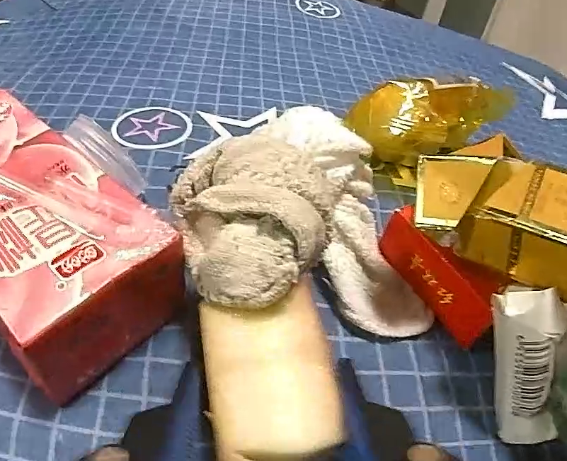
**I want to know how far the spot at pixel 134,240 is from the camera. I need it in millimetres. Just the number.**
113

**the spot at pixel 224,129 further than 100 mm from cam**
yes

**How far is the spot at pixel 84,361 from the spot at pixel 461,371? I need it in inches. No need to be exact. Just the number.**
5

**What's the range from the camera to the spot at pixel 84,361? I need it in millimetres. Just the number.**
108

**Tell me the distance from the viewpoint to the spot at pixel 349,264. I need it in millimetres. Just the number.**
155

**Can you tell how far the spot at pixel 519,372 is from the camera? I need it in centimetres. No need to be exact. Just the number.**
11

